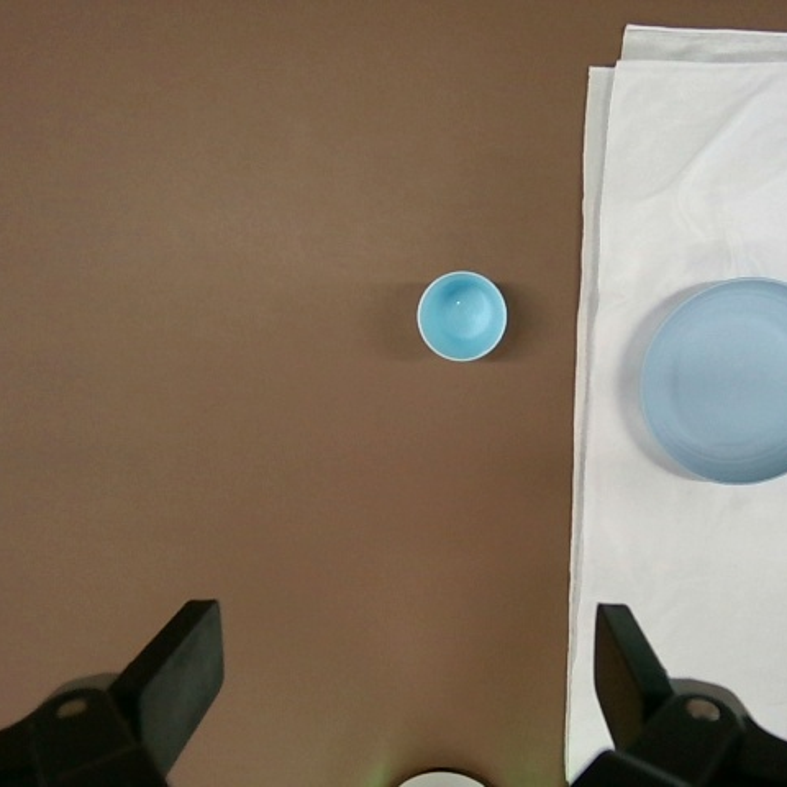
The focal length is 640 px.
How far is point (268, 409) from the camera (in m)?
0.647
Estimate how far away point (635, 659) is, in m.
0.122
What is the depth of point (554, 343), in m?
0.622
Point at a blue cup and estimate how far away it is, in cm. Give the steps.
Pixel: (463, 317)
Edge pixels: (417, 316), (507, 316)
Size in the image = 507 − 417 = 90 px
Actual size ≈ 8.2 cm
Depth = focal length × actual size / size in the image = 640 × 8.2 / 90 = 58.3 cm
